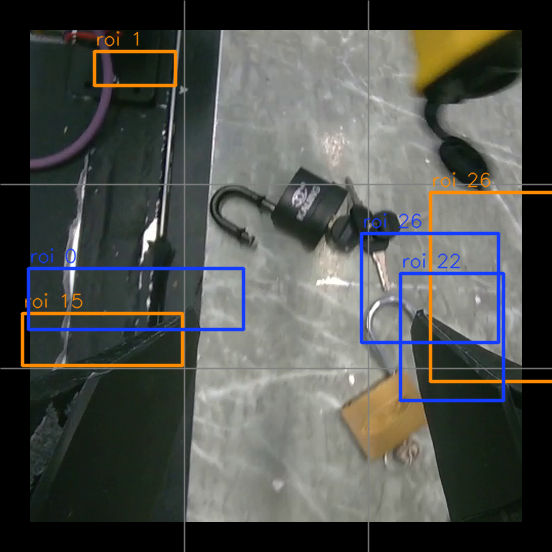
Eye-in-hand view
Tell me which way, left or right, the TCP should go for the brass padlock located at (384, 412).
right

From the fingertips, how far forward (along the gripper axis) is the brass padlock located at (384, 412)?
0.05 meters

